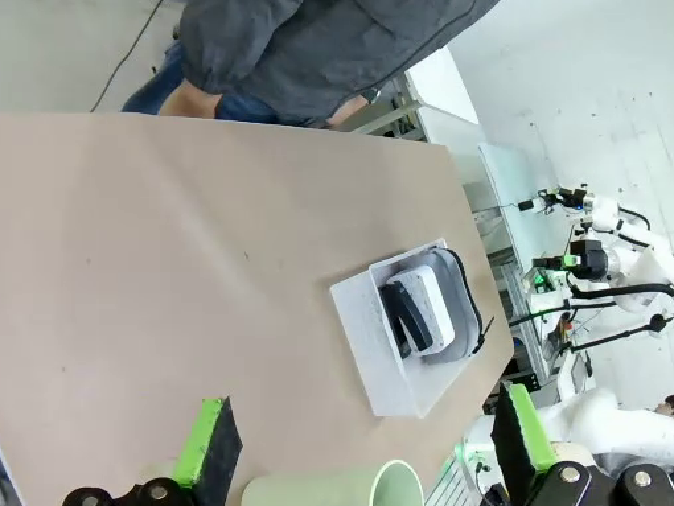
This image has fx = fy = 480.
Distance from camera to point (x=411, y=180) minus distance to the basket seen at (x=372, y=344): what is it (millimetres)? Leave out the unit.
366
Distance from camera to point (x=107, y=31) minus distance to point (x=522, y=468): what is it (millimetres)? Leave out the unit.
1410
Distance from camera to point (x=538, y=287) minus distance to point (x=79, y=24): what is it (millimetres)? Leave out the unit.
786
Distance from camera to point (x=668, y=147) minus distance to point (x=144, y=202): what is it (millimetres)? Leave out the unit.
2432
Next, the distance between point (x=522, y=468) and the basket seen at (x=372, y=344). Give it in millimetres. Leave out the unit.
514
What distance separates point (x=107, y=31) from point (x=411, y=180) (millimetres)? Leave out the unit.
1328
